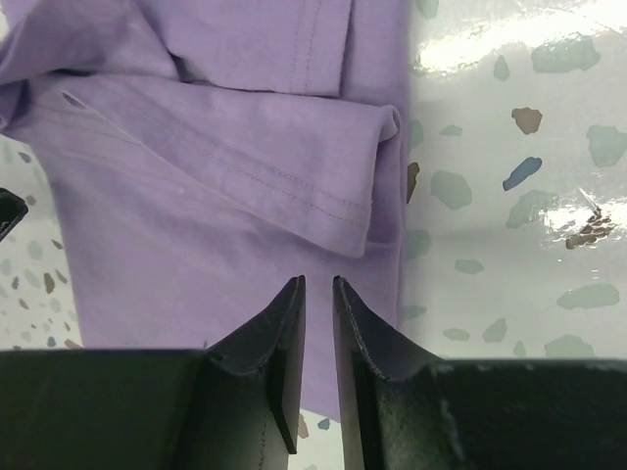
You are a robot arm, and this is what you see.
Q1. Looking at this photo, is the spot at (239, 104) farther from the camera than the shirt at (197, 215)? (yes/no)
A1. No

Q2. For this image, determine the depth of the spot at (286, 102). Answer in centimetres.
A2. Approx. 15.7 cm

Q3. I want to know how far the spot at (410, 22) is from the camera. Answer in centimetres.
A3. Approx. 14.4 cm

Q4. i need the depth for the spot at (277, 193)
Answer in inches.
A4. Approx. 6.0 in

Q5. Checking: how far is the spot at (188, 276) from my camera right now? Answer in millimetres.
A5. Approx. 219 mm

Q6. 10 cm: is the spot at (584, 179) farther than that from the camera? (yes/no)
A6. Yes

